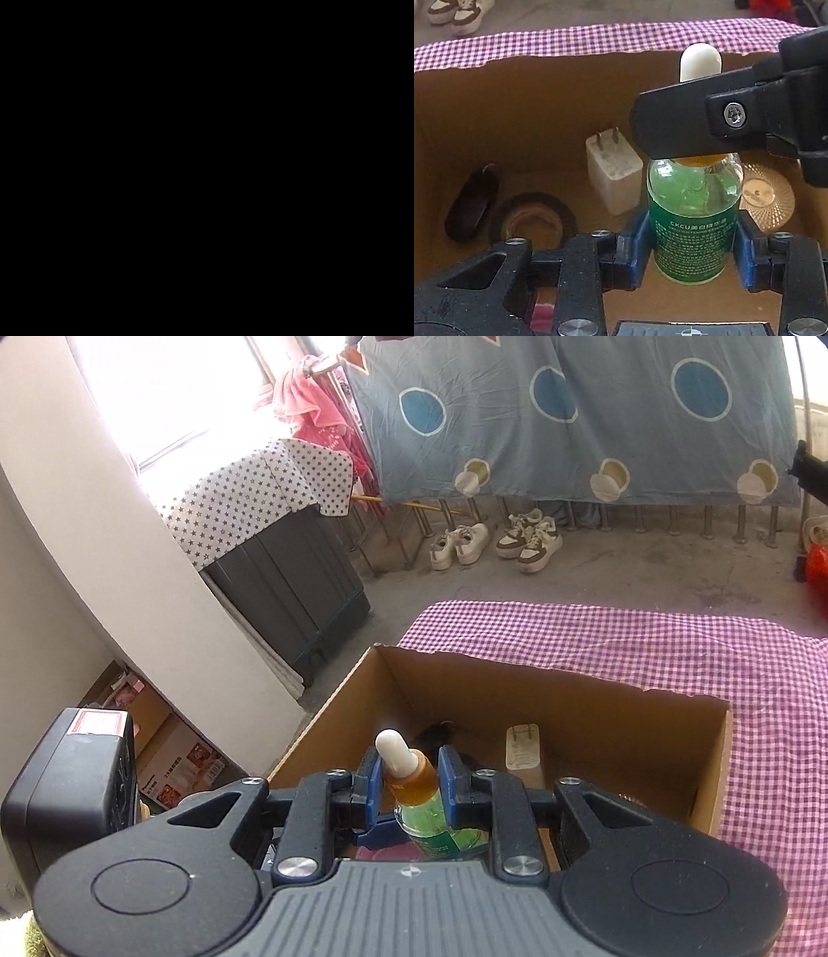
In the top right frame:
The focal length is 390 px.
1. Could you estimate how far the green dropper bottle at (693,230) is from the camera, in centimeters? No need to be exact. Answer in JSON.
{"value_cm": 11}
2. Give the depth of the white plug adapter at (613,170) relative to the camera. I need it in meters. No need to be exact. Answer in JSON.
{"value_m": 0.25}
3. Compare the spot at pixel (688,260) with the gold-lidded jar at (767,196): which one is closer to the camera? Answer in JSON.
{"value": "spot at pixel (688,260)"}
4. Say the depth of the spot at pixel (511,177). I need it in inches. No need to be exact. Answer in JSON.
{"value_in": 12}
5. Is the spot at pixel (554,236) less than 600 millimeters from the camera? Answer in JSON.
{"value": true}
